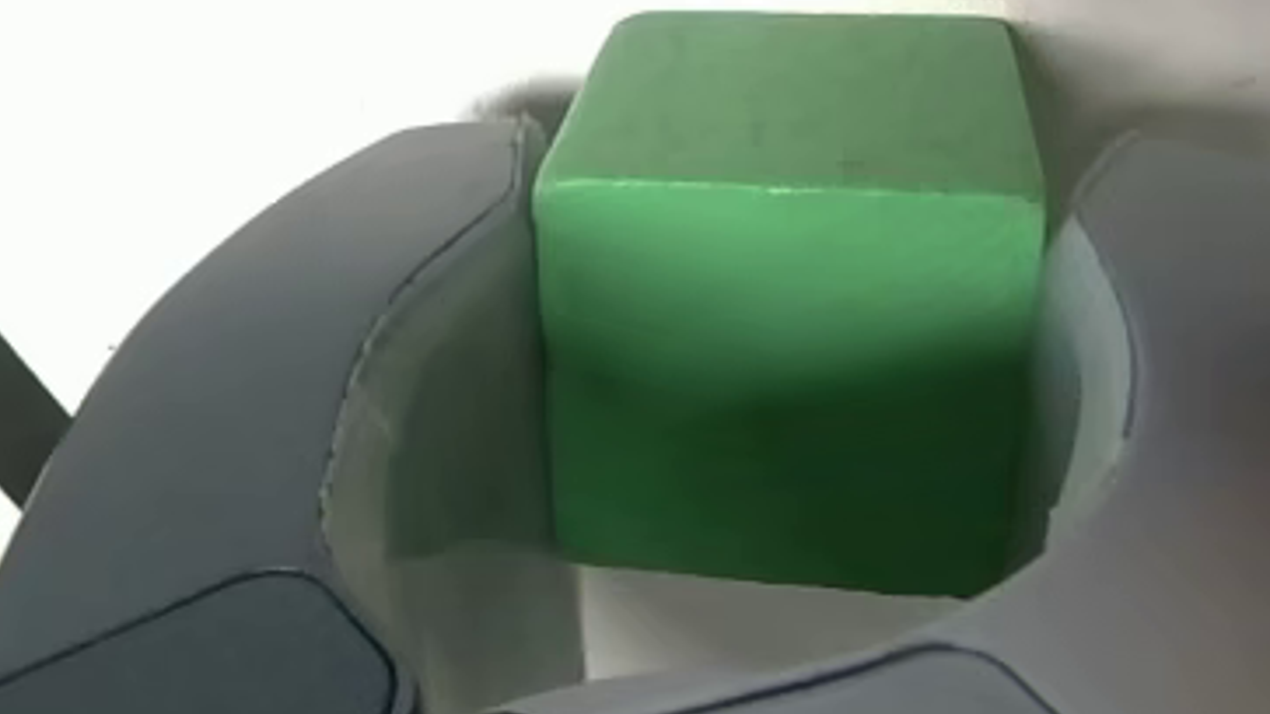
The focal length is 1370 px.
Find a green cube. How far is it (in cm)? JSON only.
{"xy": [795, 299], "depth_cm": 10.4}
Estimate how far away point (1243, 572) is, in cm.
6.4
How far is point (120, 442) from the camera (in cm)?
8.6
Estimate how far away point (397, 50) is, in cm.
15.0
